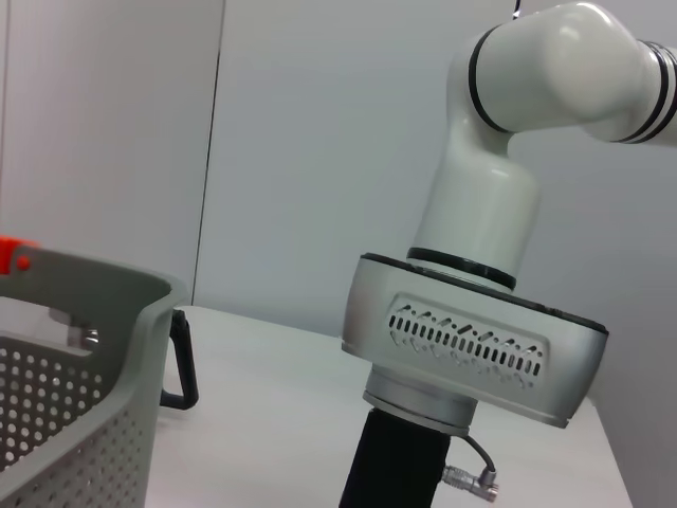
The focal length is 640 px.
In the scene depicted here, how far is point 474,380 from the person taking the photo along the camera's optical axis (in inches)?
12.97

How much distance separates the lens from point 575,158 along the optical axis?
0.86 m

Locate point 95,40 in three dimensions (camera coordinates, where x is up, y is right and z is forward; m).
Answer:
(0.220, -0.238, 0.658)

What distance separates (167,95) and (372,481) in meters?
0.60

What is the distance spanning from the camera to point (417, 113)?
2.892 feet

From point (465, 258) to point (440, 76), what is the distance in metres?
0.56

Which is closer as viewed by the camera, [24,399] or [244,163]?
[24,399]

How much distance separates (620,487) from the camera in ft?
2.02

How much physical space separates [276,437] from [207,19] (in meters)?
0.56

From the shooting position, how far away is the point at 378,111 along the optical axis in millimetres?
889

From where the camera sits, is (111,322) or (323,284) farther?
(323,284)

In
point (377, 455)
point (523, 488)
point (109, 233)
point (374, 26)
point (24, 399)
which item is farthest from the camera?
point (374, 26)

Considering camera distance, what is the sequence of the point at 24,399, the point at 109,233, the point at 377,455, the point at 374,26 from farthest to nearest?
the point at 374,26 > the point at 109,233 > the point at 24,399 > the point at 377,455

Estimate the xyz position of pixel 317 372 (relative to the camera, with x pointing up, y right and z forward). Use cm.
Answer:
(-13.6, -1.6, 77.3)

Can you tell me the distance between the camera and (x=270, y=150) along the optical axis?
923mm

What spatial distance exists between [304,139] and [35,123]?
39.2cm

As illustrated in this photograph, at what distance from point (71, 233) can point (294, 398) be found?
0.961 ft

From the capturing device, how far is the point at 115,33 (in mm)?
688

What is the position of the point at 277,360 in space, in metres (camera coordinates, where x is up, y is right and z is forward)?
(-0.125, -0.066, 0.791)

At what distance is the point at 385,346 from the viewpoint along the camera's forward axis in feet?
1.12

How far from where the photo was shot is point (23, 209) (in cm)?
60.9

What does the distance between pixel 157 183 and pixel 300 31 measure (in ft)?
0.94
